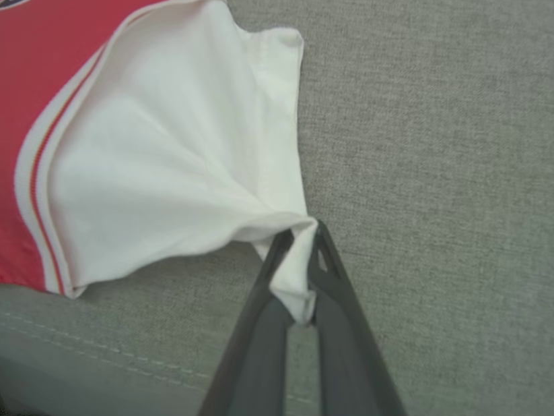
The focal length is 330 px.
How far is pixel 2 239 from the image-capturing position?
14.8 centimetres

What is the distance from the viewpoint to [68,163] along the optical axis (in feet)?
0.428

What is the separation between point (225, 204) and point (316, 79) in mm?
73

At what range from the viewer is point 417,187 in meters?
0.135

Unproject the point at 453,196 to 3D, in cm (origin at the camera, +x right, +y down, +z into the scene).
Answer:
(7.3, -0.5, 13.3)

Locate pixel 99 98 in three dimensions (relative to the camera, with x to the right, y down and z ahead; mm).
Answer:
(-73, -45, 136)

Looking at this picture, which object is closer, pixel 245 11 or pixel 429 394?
pixel 429 394

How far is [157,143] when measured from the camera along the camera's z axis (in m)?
0.133

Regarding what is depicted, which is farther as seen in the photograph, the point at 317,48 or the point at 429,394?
the point at 317,48

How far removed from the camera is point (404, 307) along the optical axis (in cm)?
12.8

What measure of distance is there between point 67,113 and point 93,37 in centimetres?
4.4

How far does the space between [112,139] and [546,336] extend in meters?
0.186

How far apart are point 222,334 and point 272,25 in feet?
0.459

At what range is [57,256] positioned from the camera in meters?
0.139

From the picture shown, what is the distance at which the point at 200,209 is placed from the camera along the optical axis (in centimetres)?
12.4

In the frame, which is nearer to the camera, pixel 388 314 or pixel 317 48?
pixel 388 314

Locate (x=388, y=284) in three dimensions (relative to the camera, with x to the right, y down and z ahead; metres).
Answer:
(0.044, 0.031, 0.130)

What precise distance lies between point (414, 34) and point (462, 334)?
130mm

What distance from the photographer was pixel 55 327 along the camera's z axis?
0.485 ft

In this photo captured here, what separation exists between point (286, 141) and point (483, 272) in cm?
9.5

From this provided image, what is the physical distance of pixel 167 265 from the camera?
14.3cm
